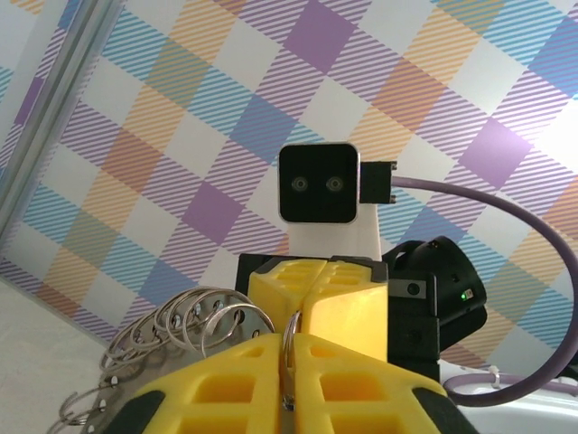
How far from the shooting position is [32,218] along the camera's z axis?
68.1 cm

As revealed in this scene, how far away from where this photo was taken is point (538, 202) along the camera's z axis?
1.956 feet

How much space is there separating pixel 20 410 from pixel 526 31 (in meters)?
0.910

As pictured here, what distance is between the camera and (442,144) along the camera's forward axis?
59.2cm

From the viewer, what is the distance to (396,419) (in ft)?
0.186

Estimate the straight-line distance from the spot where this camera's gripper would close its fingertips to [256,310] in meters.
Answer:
0.022

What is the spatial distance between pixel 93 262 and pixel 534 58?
84.9 cm

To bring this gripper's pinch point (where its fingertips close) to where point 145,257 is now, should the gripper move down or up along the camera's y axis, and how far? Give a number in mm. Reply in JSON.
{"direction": "down", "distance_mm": 39}

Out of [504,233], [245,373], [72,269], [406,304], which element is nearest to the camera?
[245,373]

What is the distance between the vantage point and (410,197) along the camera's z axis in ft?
2.020

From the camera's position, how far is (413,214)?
62.0 cm

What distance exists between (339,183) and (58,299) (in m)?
0.731

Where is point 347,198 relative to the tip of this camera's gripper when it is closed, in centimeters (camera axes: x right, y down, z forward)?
(3.2, -4.5, 9.3)

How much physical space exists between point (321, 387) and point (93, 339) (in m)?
0.684

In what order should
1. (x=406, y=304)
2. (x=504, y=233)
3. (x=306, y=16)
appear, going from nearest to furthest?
(x=406, y=304)
(x=306, y=16)
(x=504, y=233)

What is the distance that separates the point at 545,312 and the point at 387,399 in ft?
2.425

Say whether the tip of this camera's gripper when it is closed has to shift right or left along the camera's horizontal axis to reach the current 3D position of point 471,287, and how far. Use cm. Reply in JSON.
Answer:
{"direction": "right", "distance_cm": 12.4}

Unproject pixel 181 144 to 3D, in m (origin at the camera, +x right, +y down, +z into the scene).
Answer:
(-0.182, -0.132, 0.633)

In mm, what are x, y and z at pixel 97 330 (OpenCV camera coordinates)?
(-374, 226, 708)

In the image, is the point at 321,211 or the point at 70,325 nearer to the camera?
the point at 321,211

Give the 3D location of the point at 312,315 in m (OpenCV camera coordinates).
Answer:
(0.008, 0.027, 0.098)

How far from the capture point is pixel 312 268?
146mm

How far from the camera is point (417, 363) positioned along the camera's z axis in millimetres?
163

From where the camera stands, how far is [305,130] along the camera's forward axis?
60.9 cm

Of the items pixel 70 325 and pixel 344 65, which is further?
pixel 70 325

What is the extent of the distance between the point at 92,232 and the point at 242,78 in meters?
0.405
